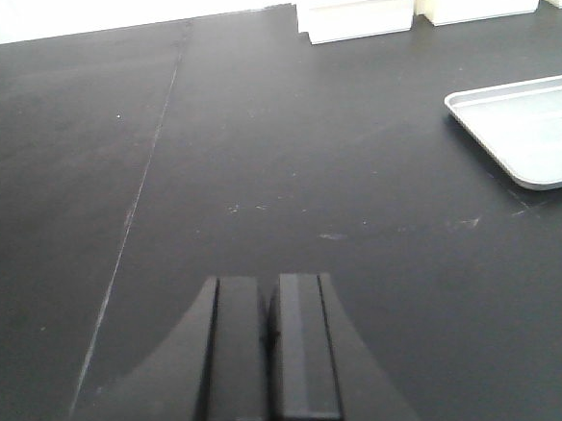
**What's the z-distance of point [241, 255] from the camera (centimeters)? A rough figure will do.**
32 centimeters

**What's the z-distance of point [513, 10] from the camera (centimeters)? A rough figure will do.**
59 centimeters

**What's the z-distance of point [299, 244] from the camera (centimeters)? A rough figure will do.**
32 centimeters

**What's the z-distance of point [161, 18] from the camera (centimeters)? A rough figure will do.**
77 centimeters

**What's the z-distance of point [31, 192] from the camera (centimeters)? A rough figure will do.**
41 centimeters

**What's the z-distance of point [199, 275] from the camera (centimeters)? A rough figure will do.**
31 centimeters

